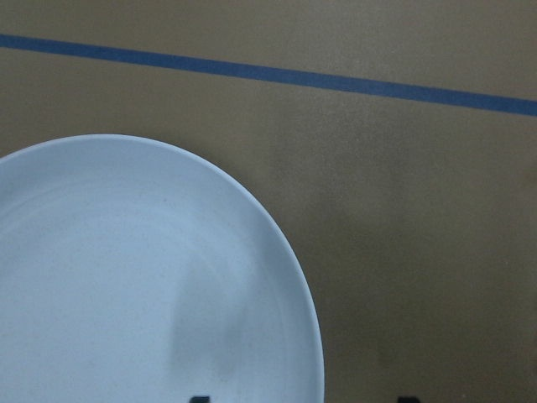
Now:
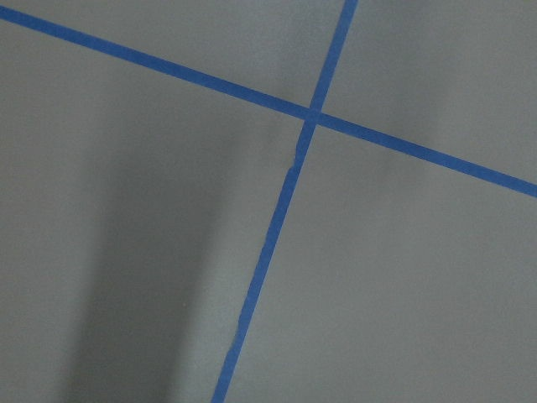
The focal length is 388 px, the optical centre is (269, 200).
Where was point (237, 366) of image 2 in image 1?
out of view
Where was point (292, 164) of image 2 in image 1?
out of view
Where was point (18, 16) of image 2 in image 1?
[152, 55]
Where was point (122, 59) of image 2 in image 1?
[282, 81]
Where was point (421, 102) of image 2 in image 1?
out of view
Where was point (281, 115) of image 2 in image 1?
[508, 115]
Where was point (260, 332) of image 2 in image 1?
out of view
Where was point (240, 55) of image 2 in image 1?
[432, 55]
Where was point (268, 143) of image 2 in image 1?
[501, 154]
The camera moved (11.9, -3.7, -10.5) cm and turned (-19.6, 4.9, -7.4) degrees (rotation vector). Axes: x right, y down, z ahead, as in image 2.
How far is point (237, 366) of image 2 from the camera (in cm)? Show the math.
Same point in image 1: out of view, so can't triangulate
Estimated depth ≈ 32.2 cm
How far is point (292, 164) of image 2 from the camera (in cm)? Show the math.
Same point in image 1: out of view, so can't triangulate
Estimated depth ≈ 31.5 cm
